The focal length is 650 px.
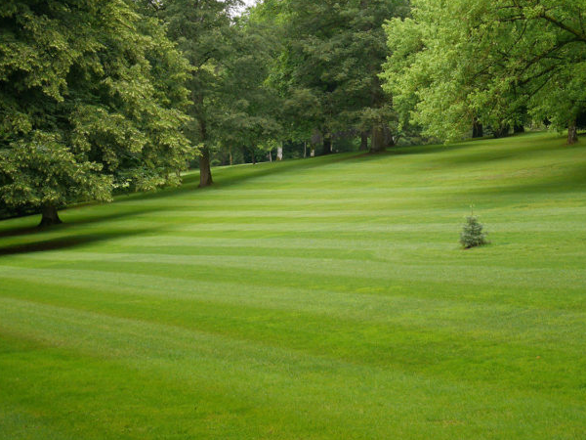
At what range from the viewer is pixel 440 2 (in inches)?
1155

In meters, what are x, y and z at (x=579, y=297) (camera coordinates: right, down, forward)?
(4.57, 1.24, 10.13)

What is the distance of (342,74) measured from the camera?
49579 mm

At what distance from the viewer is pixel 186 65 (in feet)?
113

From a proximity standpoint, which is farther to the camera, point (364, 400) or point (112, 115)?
point (112, 115)

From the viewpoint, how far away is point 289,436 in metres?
5.79

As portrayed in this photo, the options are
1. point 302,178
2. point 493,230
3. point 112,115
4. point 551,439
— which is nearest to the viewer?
point 551,439

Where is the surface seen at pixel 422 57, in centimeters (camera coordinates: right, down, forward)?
(597, -750, 2976)

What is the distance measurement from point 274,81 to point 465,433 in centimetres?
5465

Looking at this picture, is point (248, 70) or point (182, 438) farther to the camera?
point (248, 70)

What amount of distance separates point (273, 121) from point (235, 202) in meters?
14.1

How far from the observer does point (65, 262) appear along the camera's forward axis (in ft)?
66.8

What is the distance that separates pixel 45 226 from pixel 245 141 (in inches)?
641

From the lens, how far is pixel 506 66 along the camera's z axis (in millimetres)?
26307

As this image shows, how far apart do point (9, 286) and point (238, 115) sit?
32183 millimetres

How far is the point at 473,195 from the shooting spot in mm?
27949

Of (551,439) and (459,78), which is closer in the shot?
(551,439)

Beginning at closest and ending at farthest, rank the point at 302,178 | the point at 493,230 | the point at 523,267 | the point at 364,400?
the point at 364,400
the point at 523,267
the point at 493,230
the point at 302,178

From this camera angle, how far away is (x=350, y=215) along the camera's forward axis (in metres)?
26.0

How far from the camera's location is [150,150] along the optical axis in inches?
1146

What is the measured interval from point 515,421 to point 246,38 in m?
44.4

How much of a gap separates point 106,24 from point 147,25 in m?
5.95

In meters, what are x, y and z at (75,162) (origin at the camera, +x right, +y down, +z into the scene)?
(-8.04, -2.11, 24.30)
